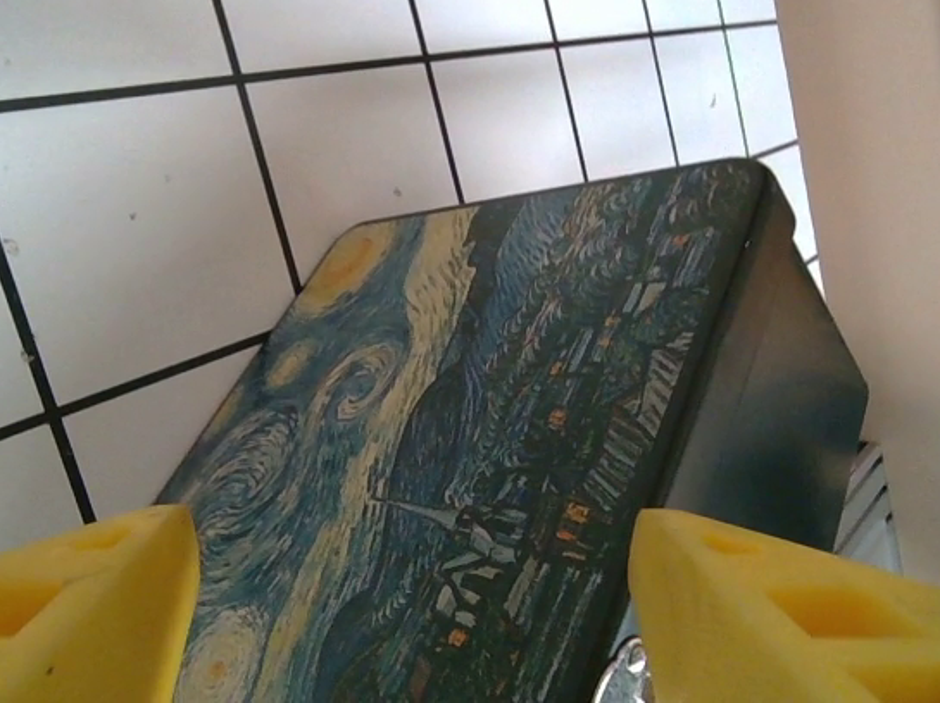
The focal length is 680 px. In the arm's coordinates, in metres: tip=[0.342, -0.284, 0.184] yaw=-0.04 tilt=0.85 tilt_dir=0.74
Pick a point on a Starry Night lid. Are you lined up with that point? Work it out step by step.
Starry Night lid: at (416, 486)
Going straight down, the gripper lands at: (88, 434)
Gap right in the image ≈ 0.041 m
Gap up in the image ≈ -0.003 m
Image right, in the arm's axes = (cos(yaw), sin(yaw)) = (cos(-0.04), sin(-0.04)) = (0.999, -0.040)
Image up, in the arm's axes = (-sin(yaw), cos(yaw)) = (0.040, 0.999)
Move = gap right * image right + gap up * image up = 0.041 * (0.999, -0.040) + (-0.003) * (0.040, 0.999) = (0.041, -0.005) m
New position = tip + move = (0.342, -0.284) + (0.041, -0.005) = (0.383, -0.289) m
Length of the move = sqrt(0.041^2 + (-0.005)^2) = 0.041 m
Lined up (within 0.02 m)? 0.041 >= 0.02, so no
